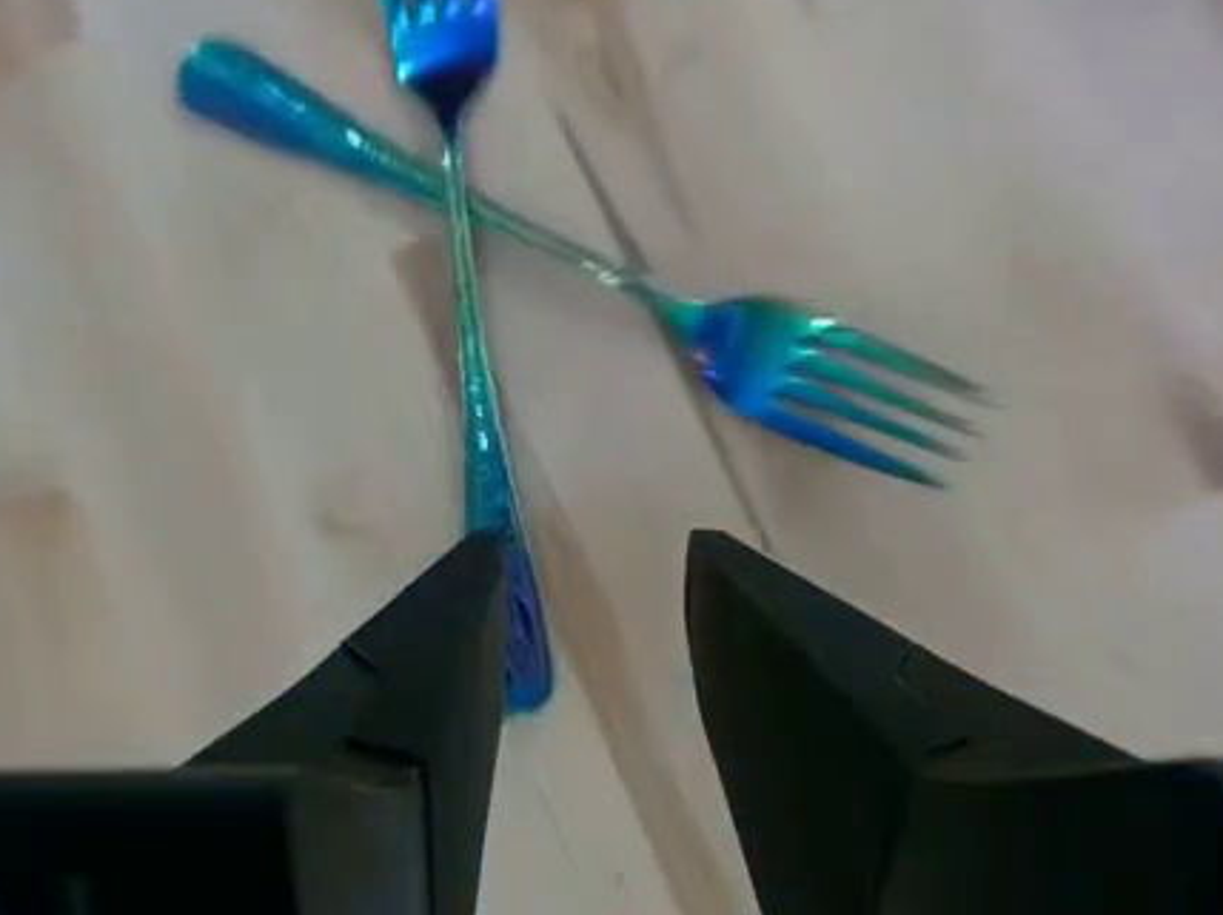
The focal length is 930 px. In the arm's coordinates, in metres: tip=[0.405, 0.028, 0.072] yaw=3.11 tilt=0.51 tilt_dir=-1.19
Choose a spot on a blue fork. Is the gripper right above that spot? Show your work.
Blue fork: pixel (440, 15)
Where the gripper would land: (667, 554)
Gap right in the picture: about -0.045 m
Gap up in the picture: about 0.112 m
Picture right, in the arm's axes = (cos(yaw), sin(yaw)) = (cos(3.11), sin(3.11)) = (-1.000, 0.032)
Picture up, in the arm's axes = (-sin(yaw), cos(yaw)) = (-0.032, -1.000)
Move = gap right * picture right + gap up * picture up = -0.045 * (-1.000, 0.032) + 0.112 * (-0.032, -1.000) = (0.041, -0.113) m
Goal = tip + move = (0.405, 0.028) + (0.041, -0.113) = (0.446, -0.085) m
Distance to move = sqrt(0.041^2 + (-0.113)^2) = 0.120 m
Lined up (within 0.02 m)? 0.120 >= 0.02, so no
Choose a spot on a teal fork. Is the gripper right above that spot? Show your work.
Teal fork: pixel (782, 360)
Where the gripper would land: (667, 554)
Gap right in the picture: about 0.023 m
Gap up in the picture: about 0.038 m
Picture right, in the arm's axes = (cos(yaw), sin(yaw)) = (cos(3.11), sin(3.11)) = (-1.000, 0.032)
Picture up, in the arm's axes = (-sin(yaw), cos(yaw)) = (-0.032, -1.000)
Move = gap right * picture right + gap up * picture up = 0.023 * (-1.000, 0.032) + 0.038 * (-0.032, -1.000) = (-0.024, -0.037) m
Goal = tip + move = (0.405, 0.028) + (-0.024, -0.037) = (0.381, -0.009) m
Distance to move = sqrt((-0.024)^2 + (-0.037)^2) = 0.044 m
Lined up (within 0.02 m)? 0.044 >= 0.02, so no
